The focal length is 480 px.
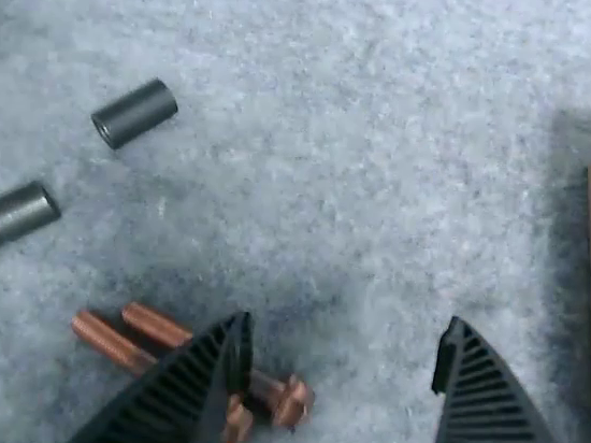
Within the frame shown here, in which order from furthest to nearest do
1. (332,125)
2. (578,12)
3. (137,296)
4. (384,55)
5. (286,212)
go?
(578,12) → (384,55) → (332,125) → (286,212) → (137,296)

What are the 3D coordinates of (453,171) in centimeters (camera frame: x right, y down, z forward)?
(7.0, -2.2, 21.5)

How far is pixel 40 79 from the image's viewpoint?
22.7 centimetres

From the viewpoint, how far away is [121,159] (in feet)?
0.68

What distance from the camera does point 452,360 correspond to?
0.358ft

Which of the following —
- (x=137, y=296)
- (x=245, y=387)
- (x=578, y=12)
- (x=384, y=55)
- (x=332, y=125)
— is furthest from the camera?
(x=578, y=12)

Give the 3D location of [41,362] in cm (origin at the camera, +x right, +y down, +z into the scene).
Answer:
(-8.6, 4.8, 16.3)

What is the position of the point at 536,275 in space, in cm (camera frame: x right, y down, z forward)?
(9.5, 2.1, 19.1)

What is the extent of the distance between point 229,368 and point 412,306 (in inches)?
3.59

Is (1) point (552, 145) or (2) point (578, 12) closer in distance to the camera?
(1) point (552, 145)

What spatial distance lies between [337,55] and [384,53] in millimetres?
24

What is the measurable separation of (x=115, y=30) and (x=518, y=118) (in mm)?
202

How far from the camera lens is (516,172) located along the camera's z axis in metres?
0.22

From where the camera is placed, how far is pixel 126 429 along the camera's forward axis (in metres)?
0.08

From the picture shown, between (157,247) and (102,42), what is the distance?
4.72 inches

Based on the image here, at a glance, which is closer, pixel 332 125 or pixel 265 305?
pixel 265 305

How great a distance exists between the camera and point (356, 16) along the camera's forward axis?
0.27m

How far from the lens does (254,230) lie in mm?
194

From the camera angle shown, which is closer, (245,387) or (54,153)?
(245,387)

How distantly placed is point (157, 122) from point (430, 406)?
15.9 centimetres

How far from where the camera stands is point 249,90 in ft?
0.76

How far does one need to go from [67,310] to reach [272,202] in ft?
0.28

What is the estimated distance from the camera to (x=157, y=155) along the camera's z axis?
20.9cm
